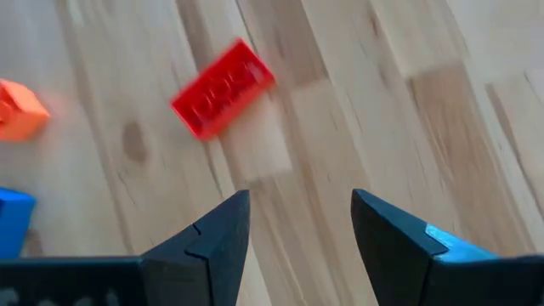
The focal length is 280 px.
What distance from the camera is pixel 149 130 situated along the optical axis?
20.4 cm

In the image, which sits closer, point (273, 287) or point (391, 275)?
point (391, 275)

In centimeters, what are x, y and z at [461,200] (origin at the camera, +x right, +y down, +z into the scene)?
(11.6, 2.9, 17.2)

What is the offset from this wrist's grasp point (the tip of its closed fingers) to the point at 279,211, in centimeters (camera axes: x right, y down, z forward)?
(-1.0, 2.1, 7.9)

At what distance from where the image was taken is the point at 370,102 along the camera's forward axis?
7.19 inches

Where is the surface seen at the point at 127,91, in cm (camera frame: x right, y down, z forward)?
(-11.6, -4.8, 20.9)

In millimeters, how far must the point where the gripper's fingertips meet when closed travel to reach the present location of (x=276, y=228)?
86

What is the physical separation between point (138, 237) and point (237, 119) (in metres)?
0.114

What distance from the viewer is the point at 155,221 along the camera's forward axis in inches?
7.88

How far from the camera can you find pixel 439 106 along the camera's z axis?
176 mm

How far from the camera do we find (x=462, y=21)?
176mm

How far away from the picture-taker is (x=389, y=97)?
18.1 centimetres

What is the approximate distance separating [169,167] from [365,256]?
15.6cm

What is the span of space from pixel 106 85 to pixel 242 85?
0.382 feet

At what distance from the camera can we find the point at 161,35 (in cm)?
20.7

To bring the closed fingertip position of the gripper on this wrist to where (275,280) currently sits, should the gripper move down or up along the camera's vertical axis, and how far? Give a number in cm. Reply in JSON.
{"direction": "down", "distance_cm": 6.7}

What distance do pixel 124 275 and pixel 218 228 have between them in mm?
38

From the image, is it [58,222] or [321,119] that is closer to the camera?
[321,119]

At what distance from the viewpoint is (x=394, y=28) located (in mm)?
183

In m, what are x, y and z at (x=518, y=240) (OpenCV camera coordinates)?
(0.147, 0.053, 0.167)

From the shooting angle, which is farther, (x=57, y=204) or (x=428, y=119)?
(x=57, y=204)

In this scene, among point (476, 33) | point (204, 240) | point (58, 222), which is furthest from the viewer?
point (58, 222)

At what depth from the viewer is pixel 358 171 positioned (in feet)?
0.596

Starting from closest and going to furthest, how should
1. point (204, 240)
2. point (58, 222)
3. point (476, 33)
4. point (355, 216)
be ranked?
point (204, 240) → point (355, 216) → point (476, 33) → point (58, 222)

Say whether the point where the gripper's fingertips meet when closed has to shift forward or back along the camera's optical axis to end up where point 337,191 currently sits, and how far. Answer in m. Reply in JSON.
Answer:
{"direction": "forward", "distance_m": 0.074}

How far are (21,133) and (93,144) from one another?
5.6 centimetres
